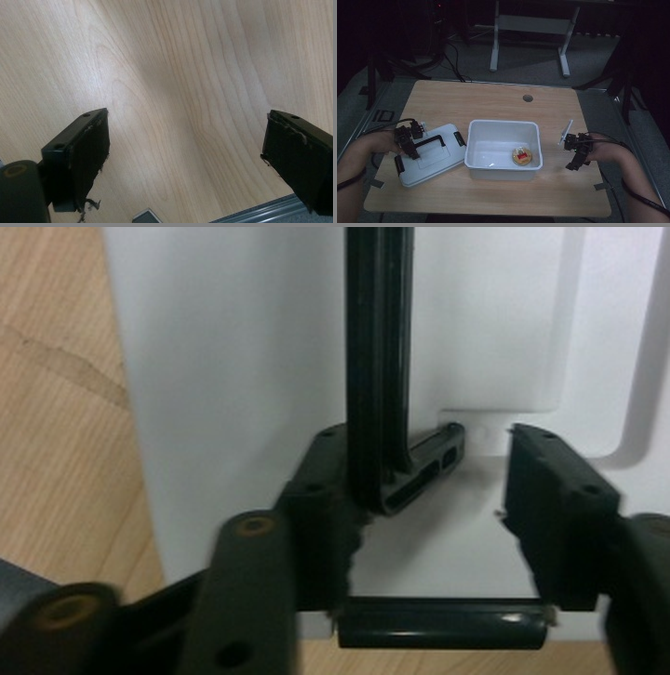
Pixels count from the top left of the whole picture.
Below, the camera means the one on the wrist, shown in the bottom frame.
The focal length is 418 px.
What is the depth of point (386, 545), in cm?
12.7
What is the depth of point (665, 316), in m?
0.107
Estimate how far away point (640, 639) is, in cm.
6.0
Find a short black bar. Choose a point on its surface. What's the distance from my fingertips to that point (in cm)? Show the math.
Where the fingertips would meet: at (431, 472), depth ≈ 11.4 cm
Short black bar: at (440, 625), depth ≈ 13.1 cm
Ahead = object depth - fingertip depth = 13.1 - 11.4 = 1.7 cm
Right of the fingertips ≈ 0.5 cm
Down from the fingertips ≈ 5.0 cm
Distance = sqrt(ahead^2 + right^2 + down^2) = sqrt(1.7^2 + 0.5^2 + 5.0^2) = 5.3 cm
